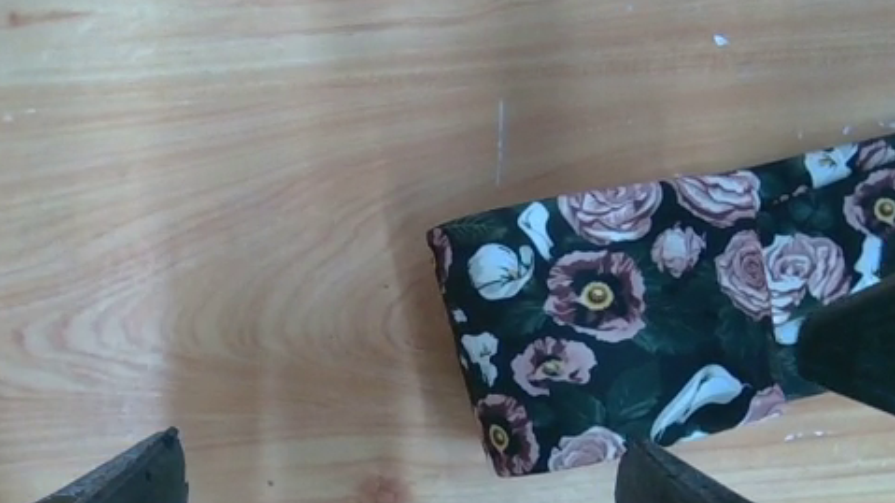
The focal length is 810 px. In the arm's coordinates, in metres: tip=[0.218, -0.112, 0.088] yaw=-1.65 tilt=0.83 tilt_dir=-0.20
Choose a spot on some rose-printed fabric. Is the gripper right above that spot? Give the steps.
Rose-printed fabric: pixel (634, 294)
Spot straight below the gripper: (364, 401)
Gap right in the image ≈ 0.066 m
Gap up in the image ≈ 0.031 m
Image right, in the arm's axes = (cos(yaw), sin(yaw)) = (cos(-1.65), sin(-1.65)) = (-0.079, -0.997)
Image up, in the arm's axes = (-sin(yaw), cos(yaw)) = (0.997, -0.079)
Move = gap right * image right + gap up * image up = 0.066 * (-0.079, -0.997) + 0.031 * (0.997, -0.079) = (0.026, -0.068) m
New position = tip + move = (0.218, -0.112) + (0.026, -0.068) = (0.244, -0.180) m
Distance to move = sqrt(0.026^2 + (-0.068)^2) = 0.073 m
Lined up (within 0.02 m)? 0.073 >= 0.02, so no
